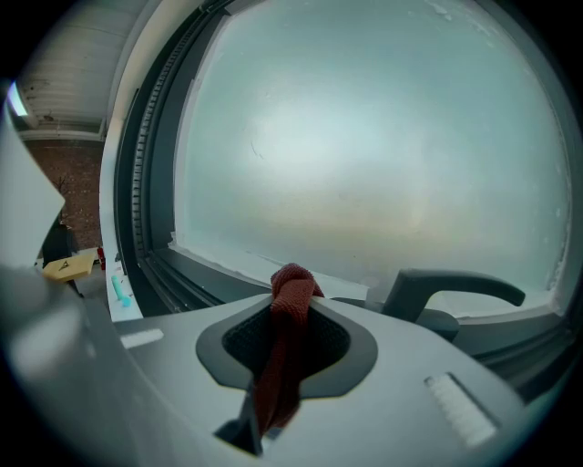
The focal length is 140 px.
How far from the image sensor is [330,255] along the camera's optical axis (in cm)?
12.2

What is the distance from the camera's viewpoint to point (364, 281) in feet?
0.359

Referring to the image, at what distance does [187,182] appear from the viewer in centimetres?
21.0

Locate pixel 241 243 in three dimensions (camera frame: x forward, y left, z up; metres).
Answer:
(0.165, 0.062, -0.018)

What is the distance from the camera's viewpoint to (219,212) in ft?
0.582

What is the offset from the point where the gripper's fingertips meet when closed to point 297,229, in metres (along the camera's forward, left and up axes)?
(0.026, -0.013, 0.052)

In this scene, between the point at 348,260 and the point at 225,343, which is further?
the point at 348,260

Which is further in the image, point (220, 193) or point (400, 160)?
point (220, 193)

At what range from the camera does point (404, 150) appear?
0.086 metres

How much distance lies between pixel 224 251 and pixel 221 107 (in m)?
0.223

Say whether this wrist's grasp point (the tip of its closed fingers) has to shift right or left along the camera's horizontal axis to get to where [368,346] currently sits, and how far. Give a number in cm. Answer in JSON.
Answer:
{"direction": "right", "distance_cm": 4.1}

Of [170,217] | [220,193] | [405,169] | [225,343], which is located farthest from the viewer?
[170,217]

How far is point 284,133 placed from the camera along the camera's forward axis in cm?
12.5

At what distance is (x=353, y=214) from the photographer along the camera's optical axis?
0.110 m

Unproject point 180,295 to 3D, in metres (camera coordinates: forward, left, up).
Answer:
(0.132, 0.135, -0.081)

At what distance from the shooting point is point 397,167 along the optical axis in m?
0.090

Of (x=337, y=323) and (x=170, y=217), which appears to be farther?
(x=170, y=217)

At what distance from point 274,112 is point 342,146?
0.088m

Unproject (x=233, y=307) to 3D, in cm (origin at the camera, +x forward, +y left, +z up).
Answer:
(7.4, 3.5, -4.9)

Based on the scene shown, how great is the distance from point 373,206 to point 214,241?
0.674 feet

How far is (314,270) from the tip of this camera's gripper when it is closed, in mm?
39

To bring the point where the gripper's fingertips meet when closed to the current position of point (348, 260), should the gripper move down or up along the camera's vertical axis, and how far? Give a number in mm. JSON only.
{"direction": "up", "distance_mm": 25}

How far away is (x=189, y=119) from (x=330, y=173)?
309 millimetres

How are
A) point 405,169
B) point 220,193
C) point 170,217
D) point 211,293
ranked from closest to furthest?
point 405,169 → point 211,293 → point 220,193 → point 170,217

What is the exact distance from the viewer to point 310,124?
11.4cm

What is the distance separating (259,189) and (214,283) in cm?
12.7

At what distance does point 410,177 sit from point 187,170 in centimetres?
32.0
